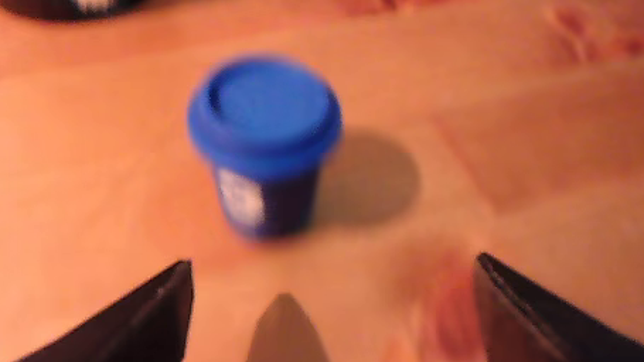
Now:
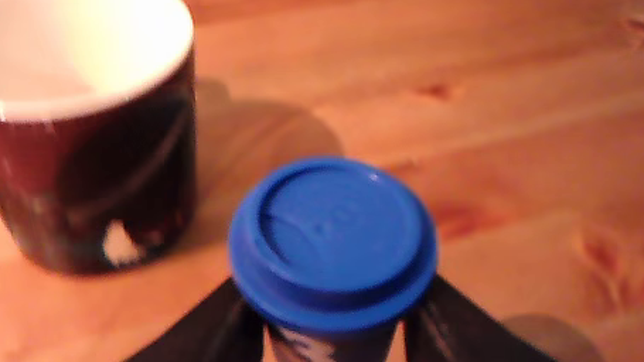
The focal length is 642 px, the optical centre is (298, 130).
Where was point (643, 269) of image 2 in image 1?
[611, 34]
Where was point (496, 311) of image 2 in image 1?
[460, 63]
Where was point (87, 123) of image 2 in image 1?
out of view
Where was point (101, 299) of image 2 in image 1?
[70, 41]
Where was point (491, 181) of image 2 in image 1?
out of view
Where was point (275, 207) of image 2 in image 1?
moved
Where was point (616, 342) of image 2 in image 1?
[577, 89]
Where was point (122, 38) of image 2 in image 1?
out of view
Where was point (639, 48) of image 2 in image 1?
out of view
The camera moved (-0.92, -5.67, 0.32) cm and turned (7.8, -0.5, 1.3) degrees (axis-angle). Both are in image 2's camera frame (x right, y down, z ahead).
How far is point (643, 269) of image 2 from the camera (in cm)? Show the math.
Same point in image 1: (611, 34)
Lens distortion: small
Without the rotation = (611, 34) rotated by (-7.8, 0.5, -1.3) degrees = (613, 115)
Shift in y = 115 - 269 = -154 px
Pixels from centre = 115 - 130 = -15 px
Depth = (focal length × move down - pixels from centre × move ahead) / shift = (642 × (-5.67) - (-15) × 0.32) / (-154) = (-3640.14 - (-4.8)) / (-154) = -3635.34 / (-154) = 23.6 cm
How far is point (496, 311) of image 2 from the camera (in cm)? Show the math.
Same point in image 1: (460, 63)
Lens distortion: small
Without the rotation = (460, 63) rotated by (-7.8, 0.5, -1.3) degrees = (465, 147)
Shift in y = 147 - 311 = -164 px
Pixels from centre = 147 - 130 = 17 px
Depth = (focal length × move down - pixels from centre × move ahead) / shift = (642 × (-5.67) - 17 × 0.32) / (-164) = (-3640.14 - 5.44) / (-164) = -3645.58 / (-164) = 22.2 cm
